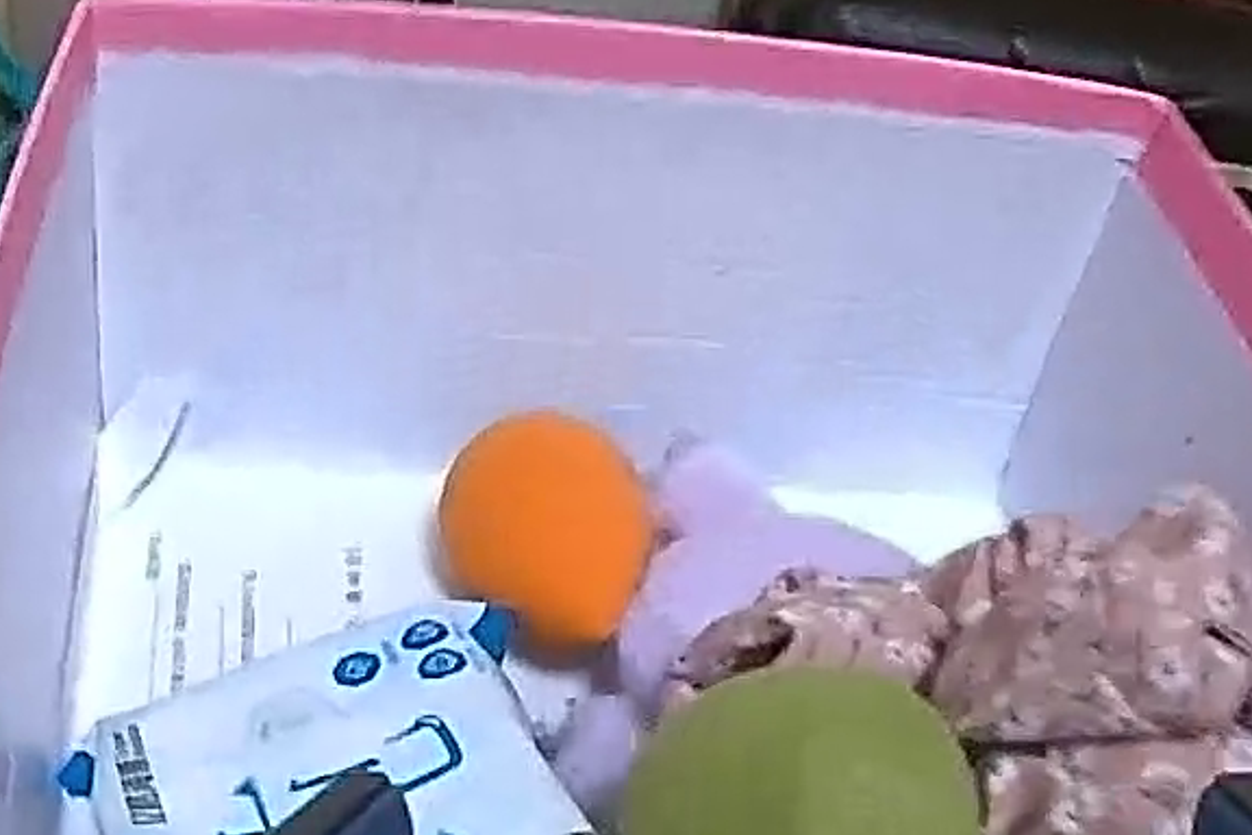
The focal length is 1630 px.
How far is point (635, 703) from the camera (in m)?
0.275
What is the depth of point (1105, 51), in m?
0.900
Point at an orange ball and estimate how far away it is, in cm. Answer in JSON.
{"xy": [546, 529], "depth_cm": 29.0}
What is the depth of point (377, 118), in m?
0.278
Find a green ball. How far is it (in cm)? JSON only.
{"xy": [803, 823], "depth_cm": 18.5}
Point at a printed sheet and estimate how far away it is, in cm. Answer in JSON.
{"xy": [248, 562], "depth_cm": 30.7}
